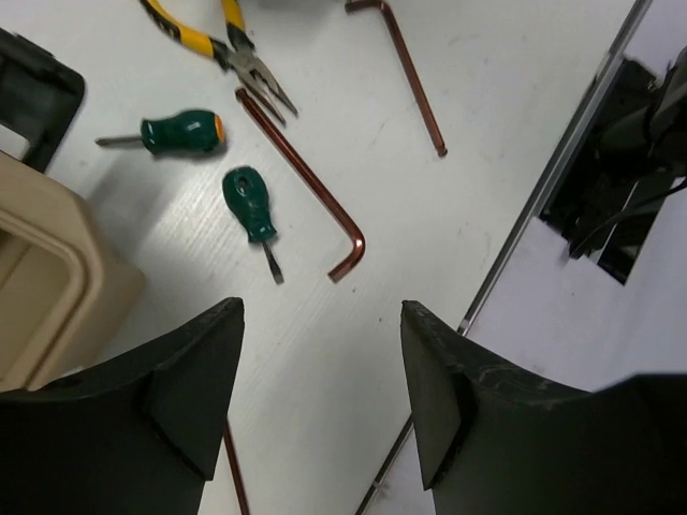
Q1. The yellow-handled pliers at (239, 59): left or right of the hand?
A1. left

Q2. how far is the green screwdriver at (244, 188) away from the gripper tips
A2. 202 millimeters

